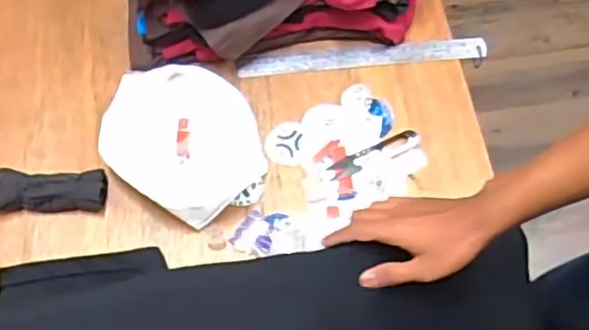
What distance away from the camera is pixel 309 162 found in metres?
0.797

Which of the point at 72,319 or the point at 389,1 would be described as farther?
the point at 389,1

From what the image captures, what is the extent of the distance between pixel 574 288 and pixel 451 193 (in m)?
0.175

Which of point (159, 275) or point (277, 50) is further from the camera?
point (277, 50)

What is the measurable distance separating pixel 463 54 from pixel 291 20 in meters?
0.236

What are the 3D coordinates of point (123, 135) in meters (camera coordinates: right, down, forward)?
(-0.197, -0.034, 0.752)

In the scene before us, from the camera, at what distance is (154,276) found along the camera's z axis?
0.661 meters

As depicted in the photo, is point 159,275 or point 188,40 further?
point 188,40

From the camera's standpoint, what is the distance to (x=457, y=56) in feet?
2.824

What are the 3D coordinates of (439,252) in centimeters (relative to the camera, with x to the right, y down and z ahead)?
(13.7, 8.3, 61.1)

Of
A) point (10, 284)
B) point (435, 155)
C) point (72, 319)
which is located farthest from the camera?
point (435, 155)

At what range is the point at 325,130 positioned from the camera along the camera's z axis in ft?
2.658

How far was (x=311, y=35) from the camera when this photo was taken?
0.843 m

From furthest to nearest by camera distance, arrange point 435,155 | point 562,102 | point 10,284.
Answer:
point 562,102
point 435,155
point 10,284

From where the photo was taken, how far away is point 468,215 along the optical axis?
1.979ft

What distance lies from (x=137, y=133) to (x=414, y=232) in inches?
13.76

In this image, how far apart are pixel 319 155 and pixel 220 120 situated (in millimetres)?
129

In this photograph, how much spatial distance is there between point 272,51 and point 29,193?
0.343 metres

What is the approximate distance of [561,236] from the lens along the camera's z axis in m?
0.899

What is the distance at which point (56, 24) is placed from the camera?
855 millimetres

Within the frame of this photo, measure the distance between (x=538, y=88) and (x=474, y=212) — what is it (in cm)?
127.3

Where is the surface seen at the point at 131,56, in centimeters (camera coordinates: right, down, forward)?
(-21.0, -13.9, 83.7)

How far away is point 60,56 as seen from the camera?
84.9 centimetres
